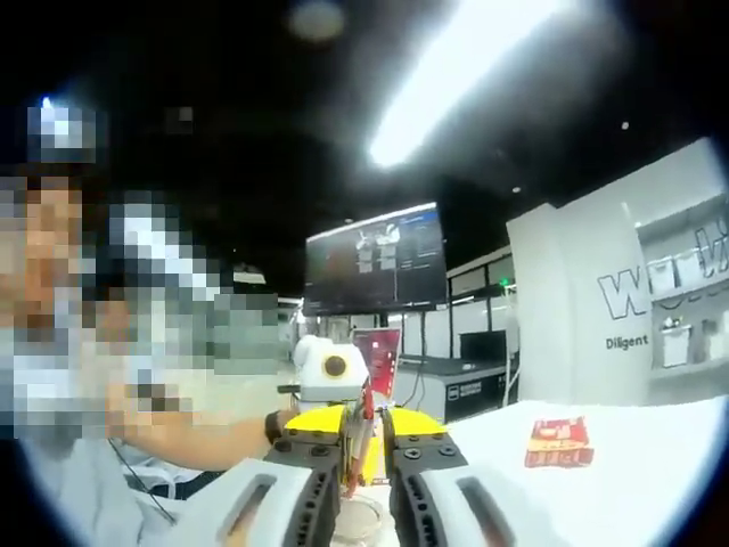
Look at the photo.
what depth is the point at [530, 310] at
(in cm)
~231.7 cm.
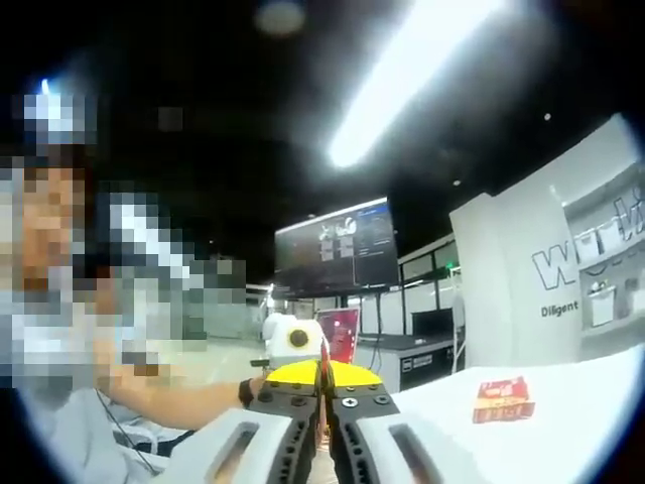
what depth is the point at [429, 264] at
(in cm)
~404.1 cm.
